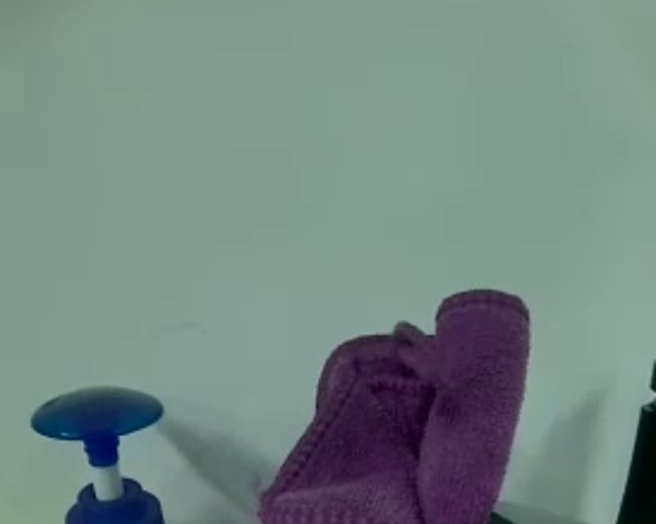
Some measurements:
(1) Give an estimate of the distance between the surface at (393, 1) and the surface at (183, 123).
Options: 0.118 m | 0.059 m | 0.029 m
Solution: 0.118 m
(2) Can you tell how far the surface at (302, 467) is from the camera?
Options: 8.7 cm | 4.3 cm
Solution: 8.7 cm
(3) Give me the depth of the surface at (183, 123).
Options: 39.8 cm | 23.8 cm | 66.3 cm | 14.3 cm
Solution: 14.3 cm
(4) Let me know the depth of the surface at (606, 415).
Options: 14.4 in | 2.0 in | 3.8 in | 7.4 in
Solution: 7.4 in
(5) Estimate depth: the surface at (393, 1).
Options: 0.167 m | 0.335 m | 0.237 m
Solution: 0.167 m
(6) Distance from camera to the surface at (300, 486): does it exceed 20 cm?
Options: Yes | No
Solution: No
